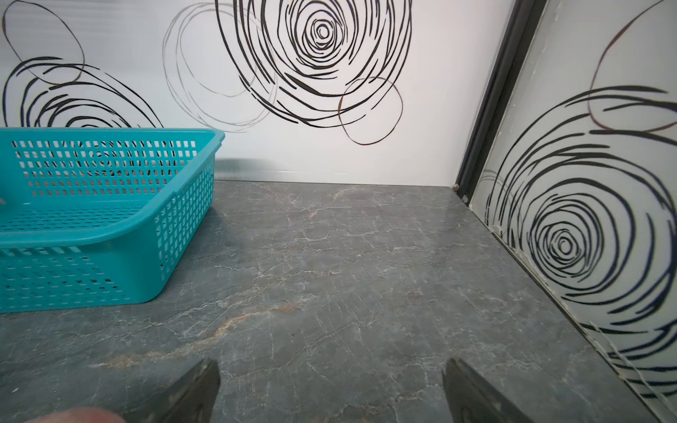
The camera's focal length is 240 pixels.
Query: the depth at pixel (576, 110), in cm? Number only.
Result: 30.1
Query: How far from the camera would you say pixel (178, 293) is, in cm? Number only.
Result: 25.1
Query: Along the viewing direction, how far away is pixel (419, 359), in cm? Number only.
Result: 20.5
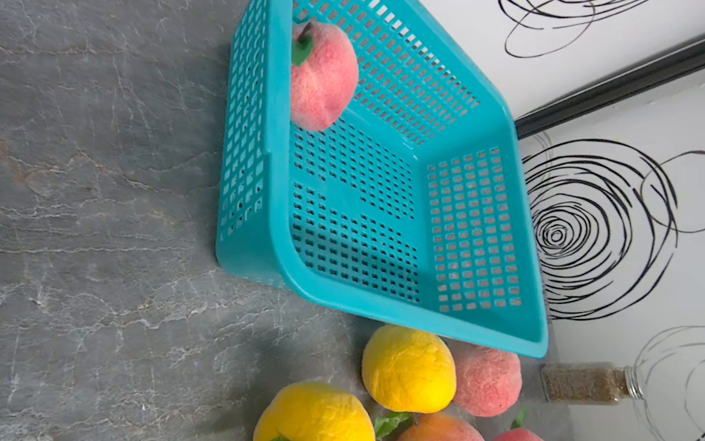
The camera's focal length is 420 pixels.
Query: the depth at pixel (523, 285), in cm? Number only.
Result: 45.6
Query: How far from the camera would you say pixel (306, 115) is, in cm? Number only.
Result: 34.2
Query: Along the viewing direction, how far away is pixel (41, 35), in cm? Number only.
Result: 22.3
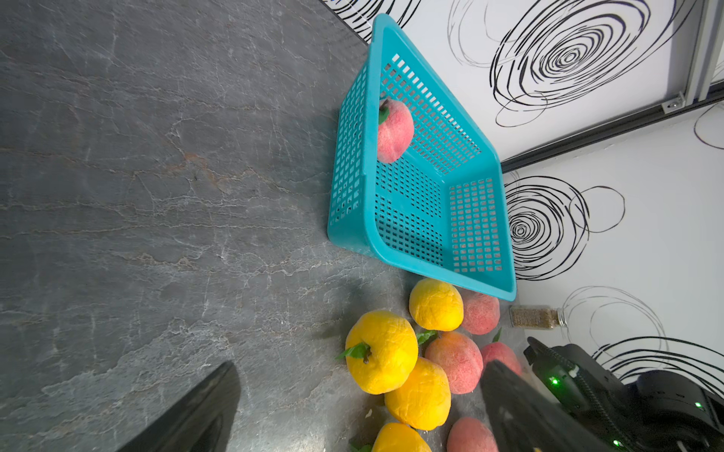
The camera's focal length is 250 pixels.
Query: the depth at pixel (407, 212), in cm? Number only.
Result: 41.9
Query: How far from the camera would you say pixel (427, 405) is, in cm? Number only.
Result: 27.2
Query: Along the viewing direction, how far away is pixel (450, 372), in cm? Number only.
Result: 33.9
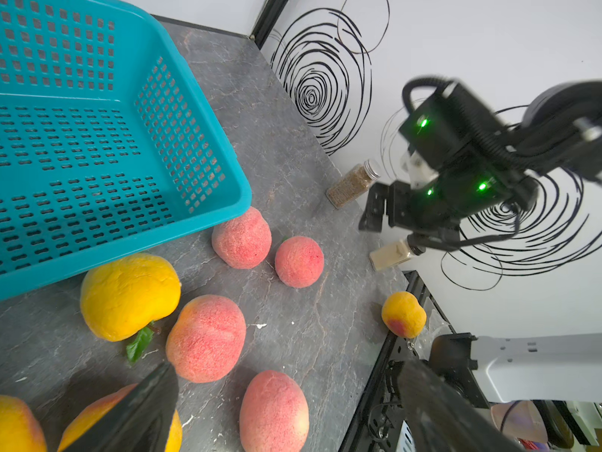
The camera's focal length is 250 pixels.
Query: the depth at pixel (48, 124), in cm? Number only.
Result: 26.7
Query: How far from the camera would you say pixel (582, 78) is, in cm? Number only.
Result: 43.7
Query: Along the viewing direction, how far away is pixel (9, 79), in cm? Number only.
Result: 24.7
